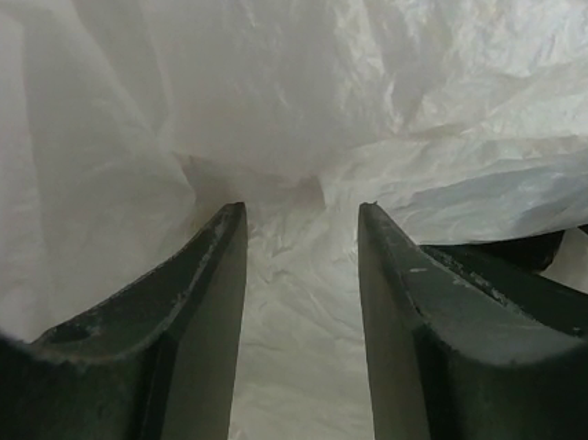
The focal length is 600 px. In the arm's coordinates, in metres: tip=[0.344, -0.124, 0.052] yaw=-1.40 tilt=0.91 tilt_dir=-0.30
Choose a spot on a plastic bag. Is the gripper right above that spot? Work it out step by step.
Plastic bag: at (99, 22)
Spot straight below the gripper: (247, 197)
Offset right in the picture ≈ -0.038 m
Offset up in the picture ≈ 0.050 m
Picture right, in the arm's axes = (cos(yaw), sin(yaw)) = (cos(-1.40), sin(-1.40)) = (0.170, -0.985)
Picture up, in the arm's axes = (-sin(yaw), cos(yaw)) = (0.985, 0.170)
Move = offset right · picture right + offset up · picture up = -0.038 · (0.170, -0.985) + 0.050 · (0.985, 0.170) = (0.043, 0.046) m
Target = tip + move = (0.344, -0.124) + (0.043, 0.046) = (0.387, -0.078) m
Length of the move = √(0.043² + 0.046²) = 0.063 m
Lined up (within 0.02 m)? 0.063 ≥ 0.02, so no
